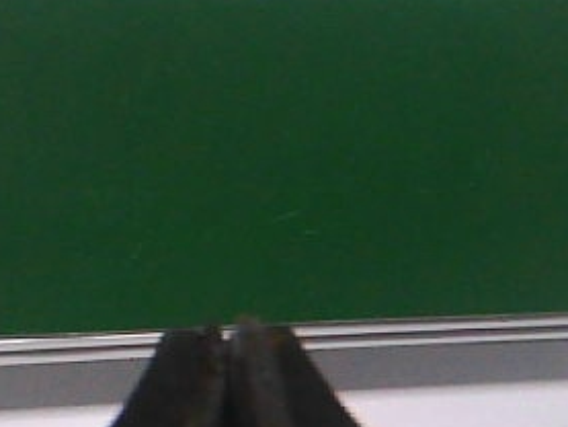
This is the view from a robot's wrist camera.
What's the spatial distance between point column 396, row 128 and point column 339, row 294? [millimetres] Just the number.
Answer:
76
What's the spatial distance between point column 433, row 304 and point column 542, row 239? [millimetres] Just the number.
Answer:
52
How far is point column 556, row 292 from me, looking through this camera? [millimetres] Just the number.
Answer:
364
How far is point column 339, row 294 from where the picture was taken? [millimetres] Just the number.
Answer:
349
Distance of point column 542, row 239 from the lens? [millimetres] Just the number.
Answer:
374
